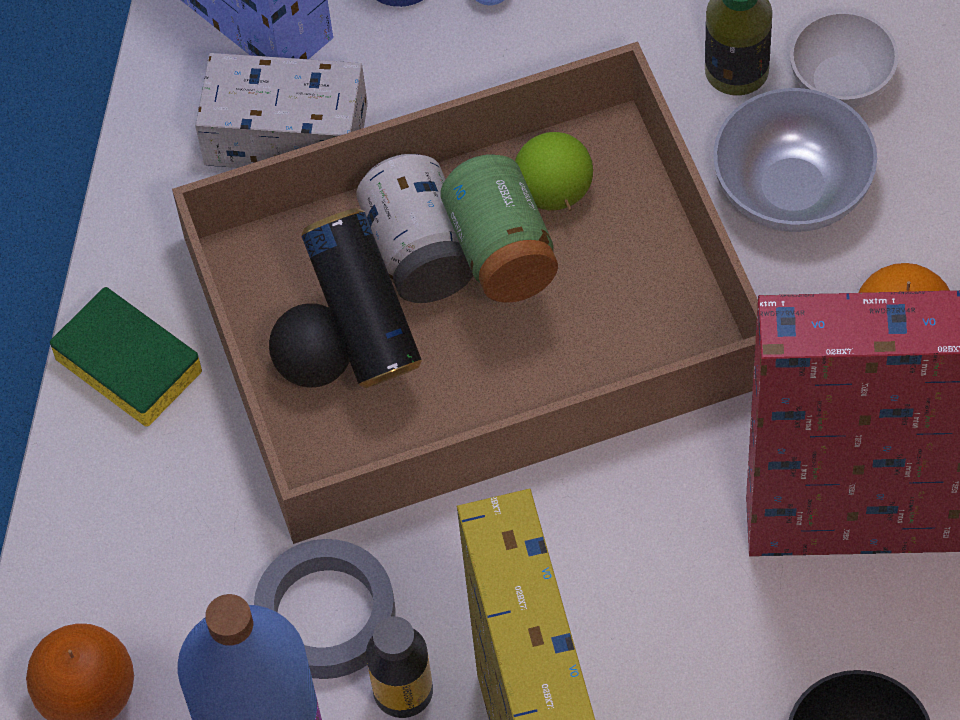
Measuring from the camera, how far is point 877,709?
7.448 feet

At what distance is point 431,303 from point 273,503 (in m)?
0.215

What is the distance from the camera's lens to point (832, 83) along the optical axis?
256.1 centimetres

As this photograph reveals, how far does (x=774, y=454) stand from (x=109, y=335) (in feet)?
1.868

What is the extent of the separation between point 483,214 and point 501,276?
0.169 feet

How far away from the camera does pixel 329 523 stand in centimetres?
236.8

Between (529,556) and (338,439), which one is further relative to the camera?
(338,439)

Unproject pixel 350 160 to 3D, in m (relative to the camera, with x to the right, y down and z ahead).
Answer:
(-0.106, -0.163, 2.496)

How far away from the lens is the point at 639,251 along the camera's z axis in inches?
98.01

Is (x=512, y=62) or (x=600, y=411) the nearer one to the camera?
(x=600, y=411)

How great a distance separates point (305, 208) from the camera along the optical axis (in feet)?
8.287

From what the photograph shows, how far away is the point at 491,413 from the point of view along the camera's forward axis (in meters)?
2.422

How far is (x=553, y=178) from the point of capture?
96.94 inches

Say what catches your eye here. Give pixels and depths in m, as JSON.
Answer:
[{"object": "can", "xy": [361, 297], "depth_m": 2.366}]

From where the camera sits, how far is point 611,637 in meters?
2.325

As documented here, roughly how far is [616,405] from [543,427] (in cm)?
6.0

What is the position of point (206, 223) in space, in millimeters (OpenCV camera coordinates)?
(-224, -112, 2501)

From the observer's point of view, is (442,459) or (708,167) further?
(708,167)
